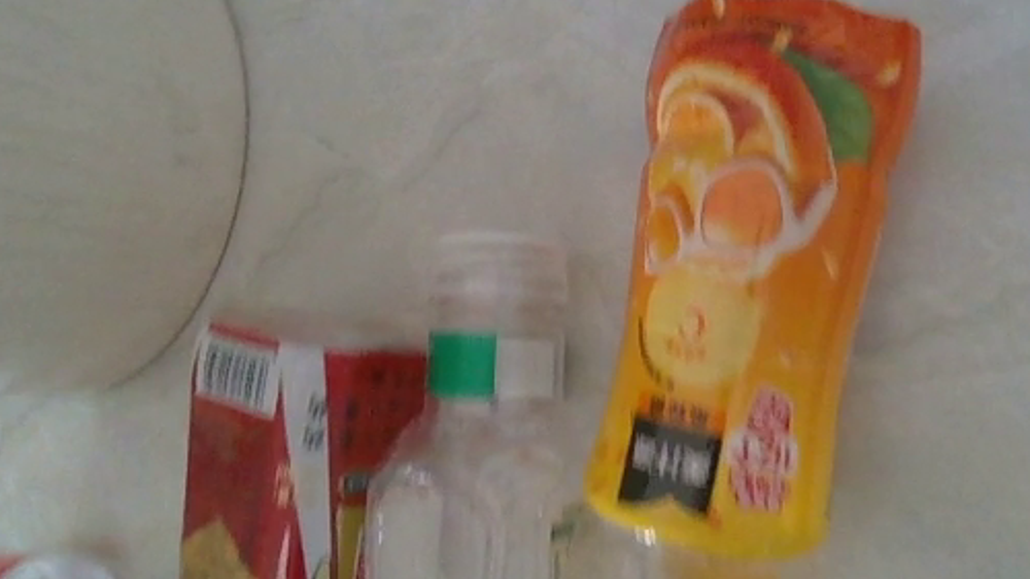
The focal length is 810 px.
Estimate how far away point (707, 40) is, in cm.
17.7
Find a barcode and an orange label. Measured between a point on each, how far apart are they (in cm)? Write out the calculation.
Barcode: pixel (235, 371), depth ~ 23.4 cm
Orange label: pixel (779, 95), depth ~ 17.2 cm
Gap across the image ~ 15.5 cm
Depth gap = 23.4 - 17.2 = 6.2 cm
Straight-line distance = sqrt(gap across the image**2 + depth gap**2) = sqrt(15.5**2 + 6.2**2) = 16.7 cm
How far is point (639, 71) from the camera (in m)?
0.252
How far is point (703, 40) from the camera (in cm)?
17.8
